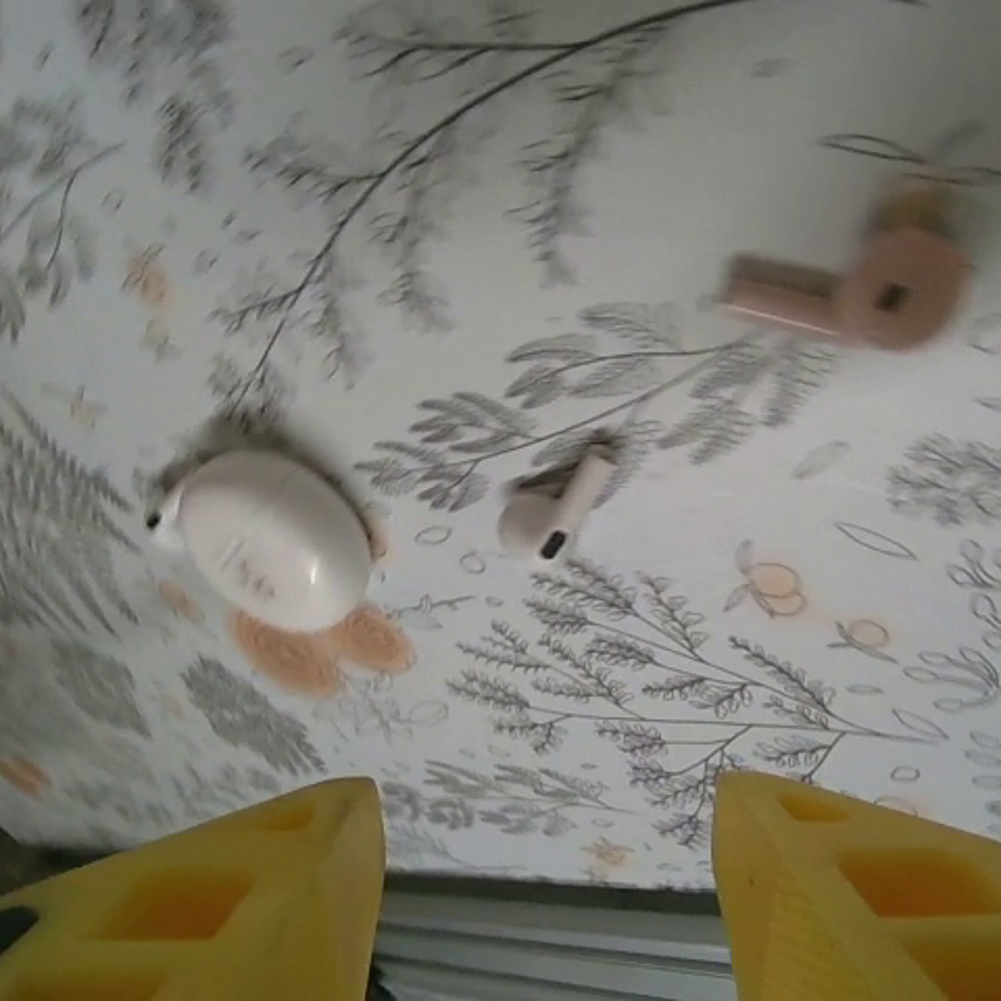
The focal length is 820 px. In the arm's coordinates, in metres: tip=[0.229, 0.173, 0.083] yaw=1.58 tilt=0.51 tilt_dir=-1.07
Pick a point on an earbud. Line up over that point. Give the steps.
Earbud: at (539, 522)
Spot straight below the gripper: (723, 466)
Offset right in the image: about -0.032 m
Offset up in the image: about -0.016 m
Image right, in the arm's axes = (cos(yaw), sin(yaw)) = (cos(1.58), sin(1.58)) = (-0.009, 1.000)
Image up, in the arm's axes = (-sin(yaw), cos(yaw)) = (-1.000, -0.009)
Move = offset right * image right + offset up * image up = -0.032 * (-0.009, 1.000) + (-0.016) * (-1.000, -0.009) = (0.016, -0.032) m
Target = tip + move = (0.229, 0.173) + (0.016, -0.032) = (0.245, 0.141) m
Length of the move = sqrt(0.016^2 + (-0.032)^2) = 0.036 m
Lined up to begin with (within 0.02 m)? 0.036 >= 0.02, so no
